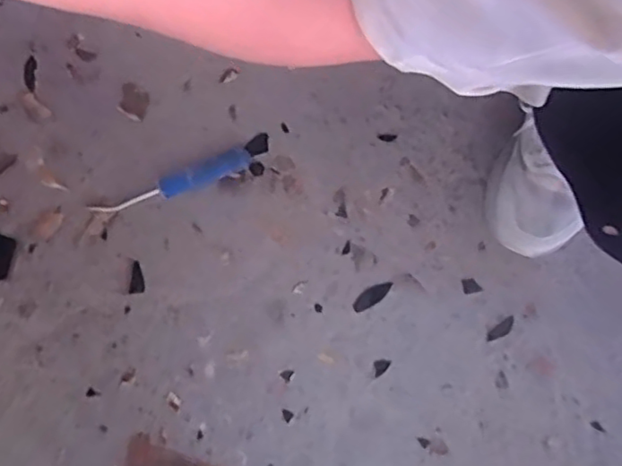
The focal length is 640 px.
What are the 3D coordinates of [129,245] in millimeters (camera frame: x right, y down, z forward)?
(-198, 13, 698)

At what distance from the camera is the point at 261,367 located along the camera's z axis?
0.678 m

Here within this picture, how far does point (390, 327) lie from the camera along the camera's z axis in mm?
689

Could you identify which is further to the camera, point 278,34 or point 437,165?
point 437,165

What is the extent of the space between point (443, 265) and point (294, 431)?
0.780 feet

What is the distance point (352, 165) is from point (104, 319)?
318mm

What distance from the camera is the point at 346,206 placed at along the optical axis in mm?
709

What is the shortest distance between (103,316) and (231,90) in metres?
0.288

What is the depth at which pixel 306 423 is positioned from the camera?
26.45 inches

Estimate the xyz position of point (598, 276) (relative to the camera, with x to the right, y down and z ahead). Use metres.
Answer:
(0.315, 0.048, 0.711)

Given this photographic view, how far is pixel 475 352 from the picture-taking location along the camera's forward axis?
27.09 inches

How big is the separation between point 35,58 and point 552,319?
25.57 inches

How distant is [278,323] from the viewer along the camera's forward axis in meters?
0.686

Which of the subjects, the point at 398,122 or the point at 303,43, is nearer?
the point at 303,43

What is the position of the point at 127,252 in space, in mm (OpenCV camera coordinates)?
(-200, 21, 697)

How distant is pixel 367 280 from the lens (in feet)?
2.284

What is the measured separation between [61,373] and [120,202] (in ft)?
0.625

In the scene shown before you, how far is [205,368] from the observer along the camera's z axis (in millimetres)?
676

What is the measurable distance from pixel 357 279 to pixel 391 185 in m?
0.112

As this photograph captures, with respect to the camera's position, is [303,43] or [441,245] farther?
[441,245]

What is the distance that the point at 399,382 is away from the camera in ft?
2.224
